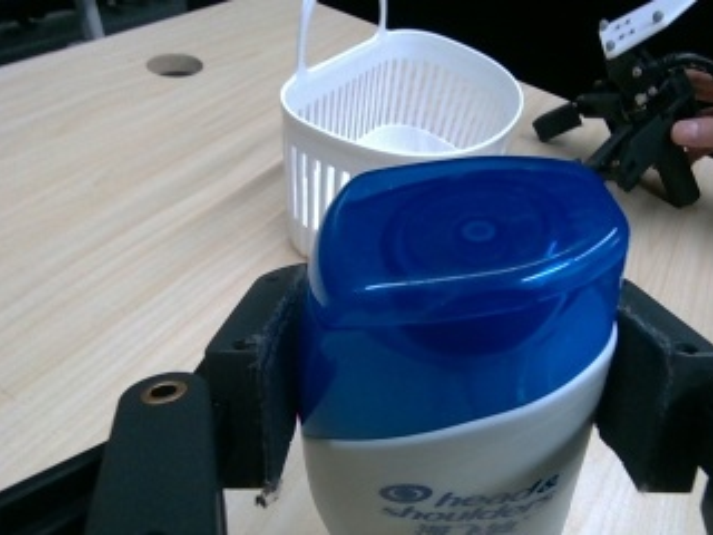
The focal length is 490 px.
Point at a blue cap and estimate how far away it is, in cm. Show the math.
Pixel: (471, 250)
Opposite edges: (308, 297), (616, 297)
Size in pixels = 616 - 308 = 308 px
True size ≈ 4.8 cm
Distance from the camera = focal length * true size / size in pixels = 490 * 4.8 / 308 = 7.6 cm
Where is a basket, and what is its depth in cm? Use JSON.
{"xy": [411, 99], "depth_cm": 35.4}
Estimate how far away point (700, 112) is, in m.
0.388
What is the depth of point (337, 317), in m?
0.069
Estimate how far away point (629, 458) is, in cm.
8.1
